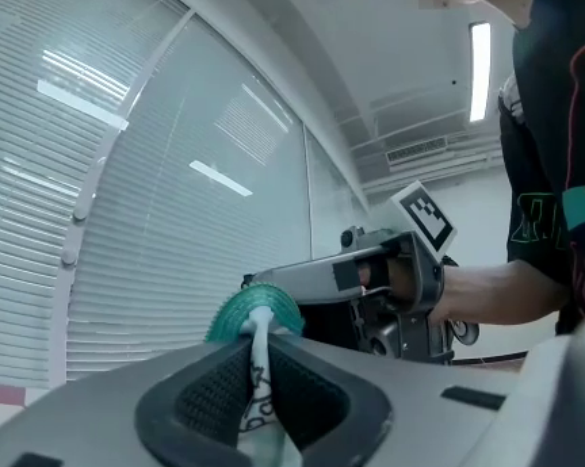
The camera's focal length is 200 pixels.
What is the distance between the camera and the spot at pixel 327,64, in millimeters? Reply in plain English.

Relative to the camera, the spot at pixel 327,64 sits at a depth of 1906 mm.

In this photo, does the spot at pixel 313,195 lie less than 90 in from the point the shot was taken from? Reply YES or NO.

YES.

